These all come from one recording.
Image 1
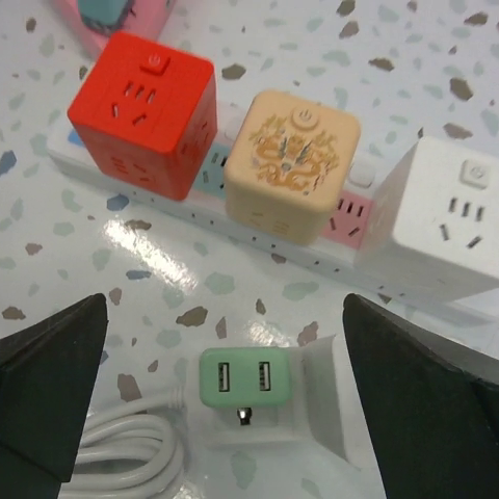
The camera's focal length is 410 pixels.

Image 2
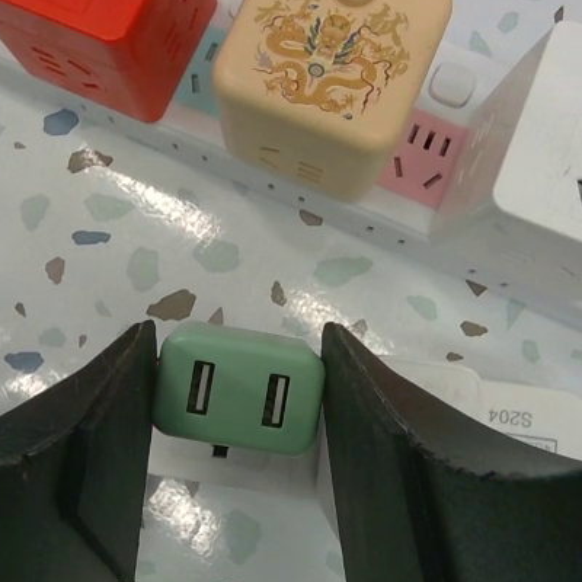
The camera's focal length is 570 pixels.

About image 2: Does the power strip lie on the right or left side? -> right
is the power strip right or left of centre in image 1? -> right
